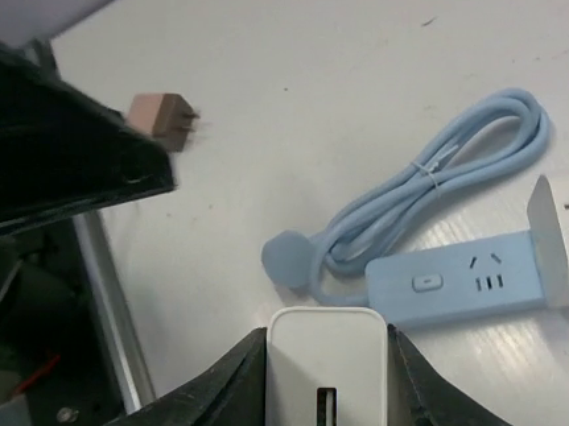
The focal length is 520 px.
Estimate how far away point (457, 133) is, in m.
0.339
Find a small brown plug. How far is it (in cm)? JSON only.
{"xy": [164, 116], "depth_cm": 41.3}
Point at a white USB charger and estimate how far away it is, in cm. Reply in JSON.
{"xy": [325, 420], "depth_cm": 13.4}
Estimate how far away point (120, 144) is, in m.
0.145
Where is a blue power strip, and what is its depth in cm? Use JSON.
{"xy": [507, 271], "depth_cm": 30.9}
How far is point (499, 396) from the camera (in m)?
0.315
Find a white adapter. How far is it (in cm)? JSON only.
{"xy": [564, 235], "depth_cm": 24.9}
